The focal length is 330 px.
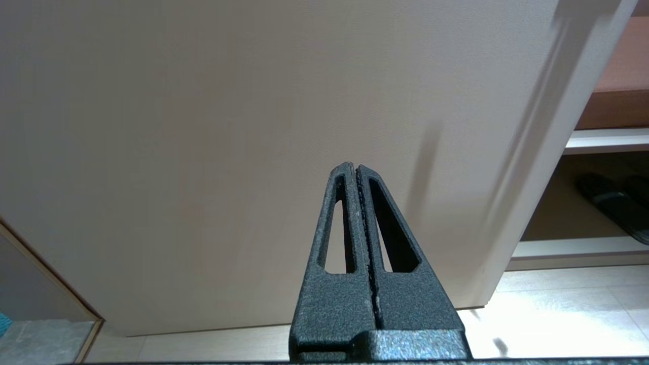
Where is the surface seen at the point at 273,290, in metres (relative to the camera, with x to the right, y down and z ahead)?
(-0.111, 0.222, 0.715)

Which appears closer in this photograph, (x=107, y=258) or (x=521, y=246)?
(x=107, y=258)

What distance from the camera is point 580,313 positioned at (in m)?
0.811

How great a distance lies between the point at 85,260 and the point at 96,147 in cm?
28.1

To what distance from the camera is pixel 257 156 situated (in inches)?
19.22

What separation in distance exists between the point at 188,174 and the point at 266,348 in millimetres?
497

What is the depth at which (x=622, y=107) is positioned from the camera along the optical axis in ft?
2.086

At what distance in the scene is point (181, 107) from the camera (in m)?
0.431

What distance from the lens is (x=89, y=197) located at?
0.519 metres

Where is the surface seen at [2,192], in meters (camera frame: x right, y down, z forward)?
(-0.499, 0.006, 0.504)

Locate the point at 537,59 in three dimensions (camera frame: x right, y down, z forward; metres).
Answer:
(0.277, -0.168, 0.421)

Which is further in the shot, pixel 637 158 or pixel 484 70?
pixel 637 158

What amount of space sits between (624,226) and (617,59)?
18.82 inches

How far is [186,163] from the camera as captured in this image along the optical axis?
1.603 feet

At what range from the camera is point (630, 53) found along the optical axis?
2.367 feet

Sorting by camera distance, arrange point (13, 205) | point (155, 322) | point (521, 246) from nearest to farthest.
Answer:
point (13, 205) < point (155, 322) < point (521, 246)

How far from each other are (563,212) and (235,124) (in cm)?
99.5

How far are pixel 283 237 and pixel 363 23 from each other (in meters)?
0.384

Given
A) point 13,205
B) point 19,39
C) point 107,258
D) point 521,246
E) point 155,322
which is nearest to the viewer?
point 19,39

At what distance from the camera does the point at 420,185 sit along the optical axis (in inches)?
21.54

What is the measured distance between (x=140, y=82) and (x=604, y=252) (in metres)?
1.126

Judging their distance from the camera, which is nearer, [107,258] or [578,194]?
[107,258]

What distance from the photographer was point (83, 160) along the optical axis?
1.555ft
